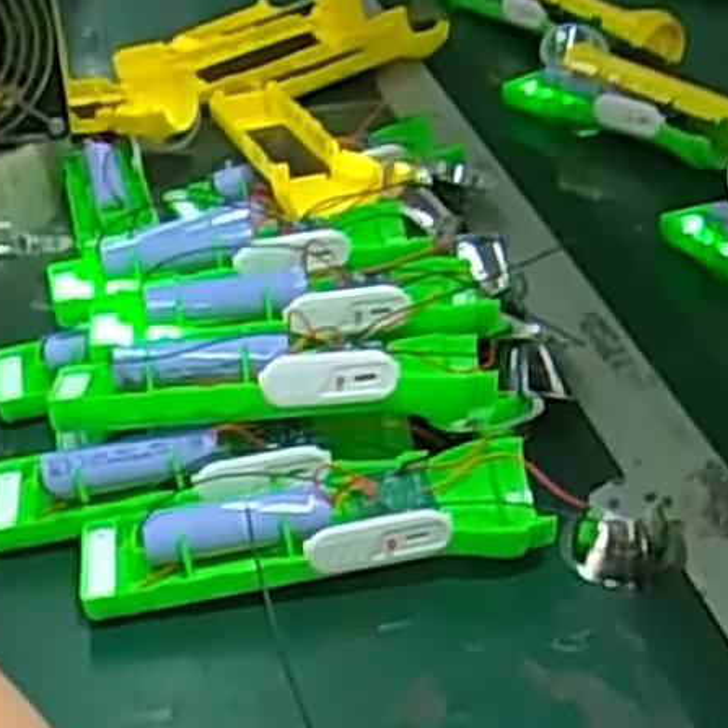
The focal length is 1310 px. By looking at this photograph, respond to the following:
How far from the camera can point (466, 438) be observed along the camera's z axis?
1.605ft

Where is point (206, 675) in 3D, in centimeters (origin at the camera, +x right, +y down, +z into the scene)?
(-5.3, 10.4, 43.7)

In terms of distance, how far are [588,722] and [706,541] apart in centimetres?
10.2

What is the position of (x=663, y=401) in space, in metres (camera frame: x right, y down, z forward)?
(0.126, 0.016, 0.550)

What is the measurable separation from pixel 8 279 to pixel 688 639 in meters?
0.395

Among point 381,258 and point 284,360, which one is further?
point 381,258

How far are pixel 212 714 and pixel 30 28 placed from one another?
1.307 ft

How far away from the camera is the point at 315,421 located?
485 millimetres

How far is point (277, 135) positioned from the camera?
73.6cm

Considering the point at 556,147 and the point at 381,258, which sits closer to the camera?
the point at 381,258

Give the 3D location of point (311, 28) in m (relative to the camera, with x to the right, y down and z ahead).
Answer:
(-0.036, -0.231, 0.895)

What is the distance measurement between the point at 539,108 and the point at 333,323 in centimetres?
36.8

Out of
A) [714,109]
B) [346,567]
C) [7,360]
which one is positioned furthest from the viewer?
[714,109]

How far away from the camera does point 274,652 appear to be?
44.4 cm

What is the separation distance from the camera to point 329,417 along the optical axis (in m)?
0.485

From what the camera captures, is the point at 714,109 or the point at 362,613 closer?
the point at 362,613

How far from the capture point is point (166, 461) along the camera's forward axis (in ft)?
1.578

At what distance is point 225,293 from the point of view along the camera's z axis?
0.527 m

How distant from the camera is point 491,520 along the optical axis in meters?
0.456

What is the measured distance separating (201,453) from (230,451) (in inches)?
0.43

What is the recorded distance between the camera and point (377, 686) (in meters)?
0.425

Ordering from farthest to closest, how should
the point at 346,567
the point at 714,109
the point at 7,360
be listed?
the point at 714,109 > the point at 7,360 > the point at 346,567
